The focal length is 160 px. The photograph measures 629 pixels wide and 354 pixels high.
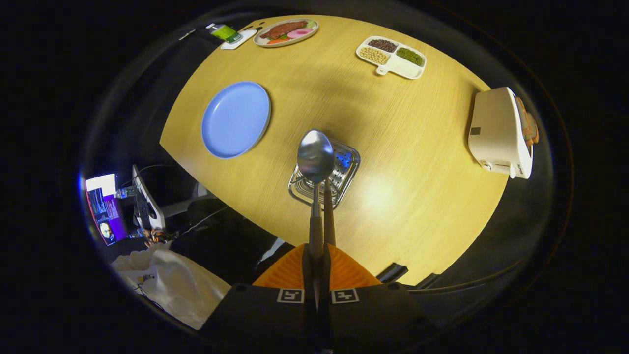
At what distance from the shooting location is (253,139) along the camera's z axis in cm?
30.2

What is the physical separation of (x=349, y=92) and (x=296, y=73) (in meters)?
0.131

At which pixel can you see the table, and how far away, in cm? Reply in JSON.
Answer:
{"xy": [417, 162], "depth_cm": 26.6}

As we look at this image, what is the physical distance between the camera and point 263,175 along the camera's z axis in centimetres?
32.2

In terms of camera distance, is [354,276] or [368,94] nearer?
[354,276]

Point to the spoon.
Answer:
[315, 156]

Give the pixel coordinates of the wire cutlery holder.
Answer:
[344, 169]

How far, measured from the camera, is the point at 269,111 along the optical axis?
275mm

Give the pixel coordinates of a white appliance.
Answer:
[501,132]

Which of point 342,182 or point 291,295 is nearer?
point 291,295

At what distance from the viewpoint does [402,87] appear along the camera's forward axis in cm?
24.5

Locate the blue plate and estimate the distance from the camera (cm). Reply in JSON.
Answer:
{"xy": [236, 119], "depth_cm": 30.6}

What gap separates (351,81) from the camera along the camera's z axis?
0.261 m

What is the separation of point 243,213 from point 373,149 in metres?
0.327

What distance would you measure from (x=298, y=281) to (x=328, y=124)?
0.927 feet

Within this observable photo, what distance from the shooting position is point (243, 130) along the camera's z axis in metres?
0.307

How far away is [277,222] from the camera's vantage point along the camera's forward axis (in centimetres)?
33.6

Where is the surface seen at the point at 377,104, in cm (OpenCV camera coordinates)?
(11.4, -17.5, 26.1)

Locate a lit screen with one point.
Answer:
(104, 206)

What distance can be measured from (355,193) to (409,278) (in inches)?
12.50

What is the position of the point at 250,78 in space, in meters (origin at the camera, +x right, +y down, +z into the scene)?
(-0.168, -0.299, 0.290)

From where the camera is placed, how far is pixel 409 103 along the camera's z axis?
24.9 centimetres

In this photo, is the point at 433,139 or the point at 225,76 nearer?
the point at 433,139
